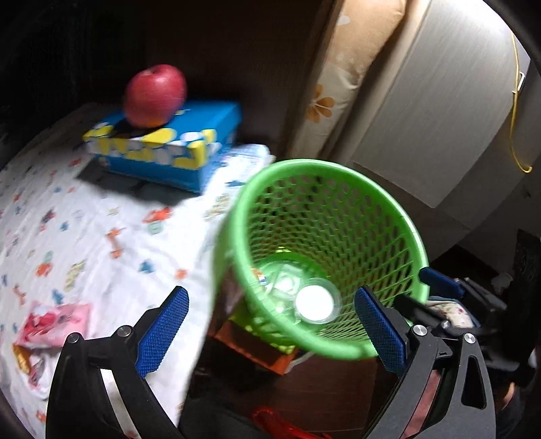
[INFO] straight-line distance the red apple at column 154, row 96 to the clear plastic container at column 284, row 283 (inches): 15.7
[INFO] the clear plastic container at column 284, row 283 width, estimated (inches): 2.6
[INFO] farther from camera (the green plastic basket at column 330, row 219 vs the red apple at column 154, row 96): green plastic basket
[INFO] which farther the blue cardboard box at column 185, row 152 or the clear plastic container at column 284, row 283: clear plastic container
